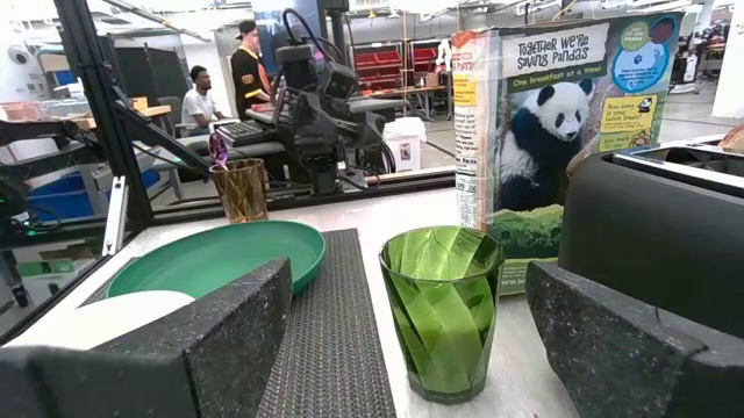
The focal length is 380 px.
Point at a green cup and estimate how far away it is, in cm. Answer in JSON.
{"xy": [440, 260], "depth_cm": 33.0}
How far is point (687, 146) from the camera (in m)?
0.223
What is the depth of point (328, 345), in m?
0.370
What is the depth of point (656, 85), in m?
0.349
